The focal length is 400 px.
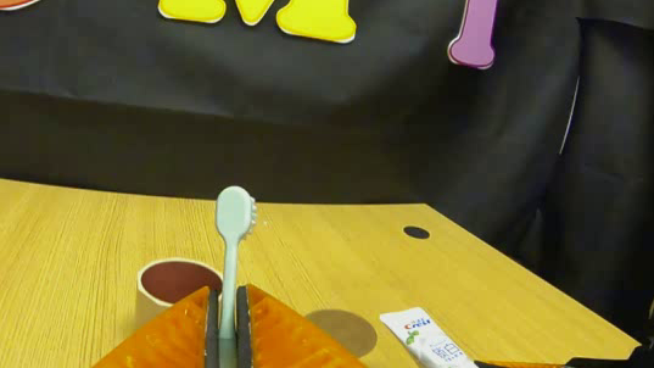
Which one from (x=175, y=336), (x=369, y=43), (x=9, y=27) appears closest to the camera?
(x=175, y=336)

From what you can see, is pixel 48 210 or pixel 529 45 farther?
pixel 529 45

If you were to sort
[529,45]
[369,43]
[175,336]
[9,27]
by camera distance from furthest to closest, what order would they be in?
[529,45] > [369,43] > [9,27] > [175,336]

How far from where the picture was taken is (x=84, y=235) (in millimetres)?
436

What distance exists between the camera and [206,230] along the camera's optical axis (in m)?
0.555

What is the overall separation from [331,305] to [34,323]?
1.066 feet

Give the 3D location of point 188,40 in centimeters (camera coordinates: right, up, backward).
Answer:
(-20.3, 24.5, -52.2)

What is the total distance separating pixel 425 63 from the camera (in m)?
0.699

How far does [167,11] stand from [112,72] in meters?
0.137

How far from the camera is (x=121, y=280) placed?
38.2cm

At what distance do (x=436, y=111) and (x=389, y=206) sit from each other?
0.772ft

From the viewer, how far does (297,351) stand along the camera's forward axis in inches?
4.08

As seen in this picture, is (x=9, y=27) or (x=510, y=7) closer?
(x=9, y=27)

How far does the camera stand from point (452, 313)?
47.3 cm

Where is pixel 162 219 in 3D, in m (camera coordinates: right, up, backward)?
(-0.242, -0.066, -0.544)

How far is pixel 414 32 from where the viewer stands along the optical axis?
667 mm

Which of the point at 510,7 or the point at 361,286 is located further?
the point at 510,7

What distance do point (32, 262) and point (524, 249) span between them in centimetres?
116.8

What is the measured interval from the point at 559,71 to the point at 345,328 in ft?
2.907

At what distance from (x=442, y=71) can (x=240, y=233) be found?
68.0cm

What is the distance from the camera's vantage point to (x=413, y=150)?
771mm

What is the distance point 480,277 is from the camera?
580 millimetres

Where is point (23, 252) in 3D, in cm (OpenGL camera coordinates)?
(-34.6, -10.8, -35.2)
